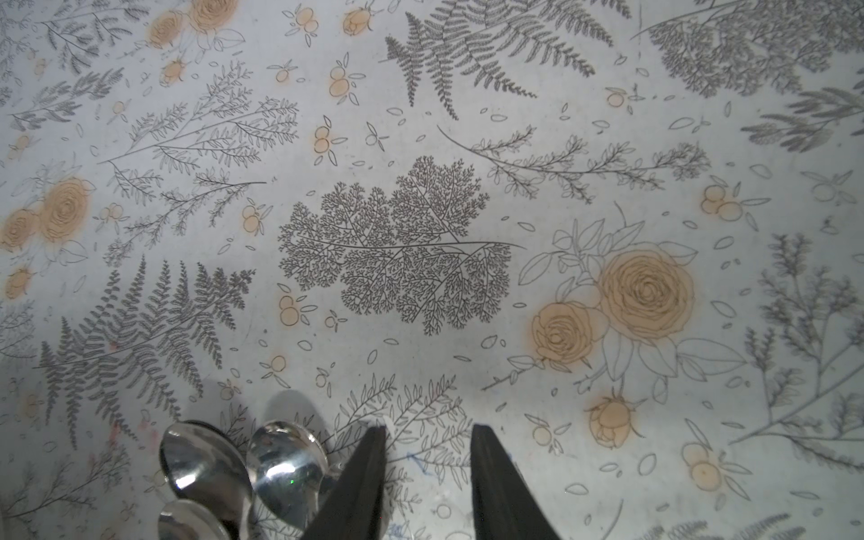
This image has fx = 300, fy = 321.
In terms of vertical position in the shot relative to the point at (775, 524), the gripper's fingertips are further up.
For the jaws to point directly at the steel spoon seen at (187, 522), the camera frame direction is down.
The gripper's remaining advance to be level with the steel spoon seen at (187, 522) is 1.5 cm.
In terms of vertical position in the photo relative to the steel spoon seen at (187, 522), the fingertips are further up.
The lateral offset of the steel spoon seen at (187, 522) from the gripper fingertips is 11.5 cm to the left.
